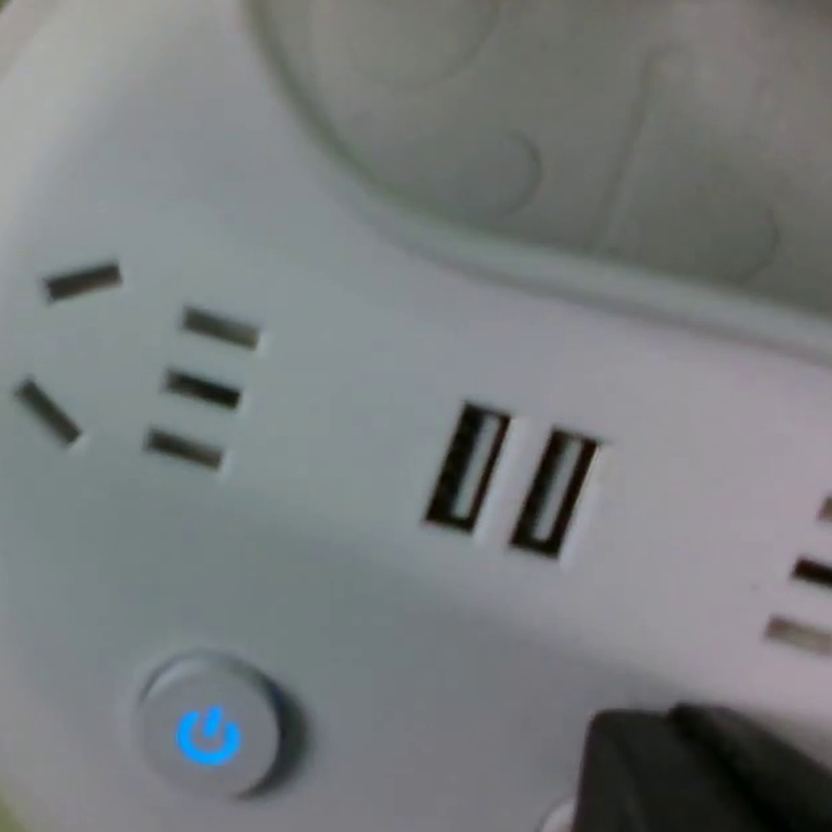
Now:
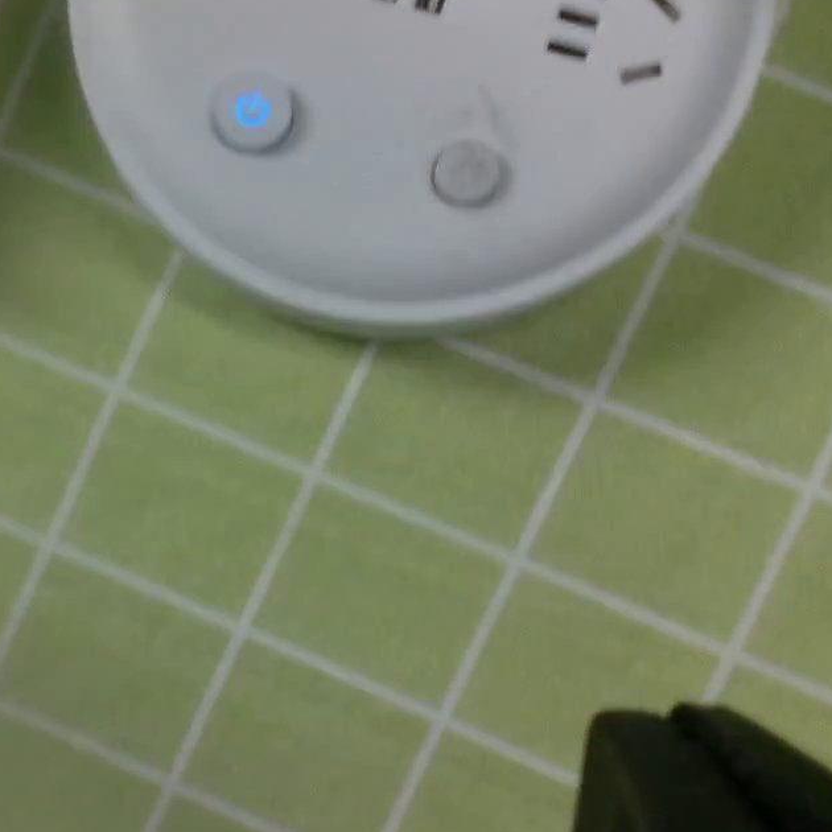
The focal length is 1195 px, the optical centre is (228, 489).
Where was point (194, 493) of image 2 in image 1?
out of view
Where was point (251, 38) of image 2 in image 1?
[199, 600]
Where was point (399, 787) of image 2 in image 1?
out of view
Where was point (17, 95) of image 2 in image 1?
out of view
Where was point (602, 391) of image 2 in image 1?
out of view
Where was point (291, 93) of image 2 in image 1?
[275, 699]
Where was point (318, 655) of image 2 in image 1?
out of view
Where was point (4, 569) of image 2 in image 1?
out of view
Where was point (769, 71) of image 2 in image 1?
out of view
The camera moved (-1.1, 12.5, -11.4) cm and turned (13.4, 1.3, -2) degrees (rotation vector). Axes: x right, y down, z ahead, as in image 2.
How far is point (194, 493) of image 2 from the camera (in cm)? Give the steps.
Same point in image 1: out of view, so can't triangulate
Estimated depth ≈ 26.4 cm
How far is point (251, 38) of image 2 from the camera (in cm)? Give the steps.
Same point in image 1: (199, 600)
Lens distortion: small
Corrected for the turn = (199, 600) rotated by (-13.4, -1.3, 2) degrees = (160, 892)
Disparity in y = 892 - 38 = 854 px
Pixels from centre = 892 - 489 = 403 px
Depth = (focal length * move down - pixels from centre * move ahead) / disparity = (1195 * 12.5 - 403 * (-11.4)) / 854 = (14937.5 - (-4594.2)) / 854 = 19531.7 / 854 = 22.9 cm
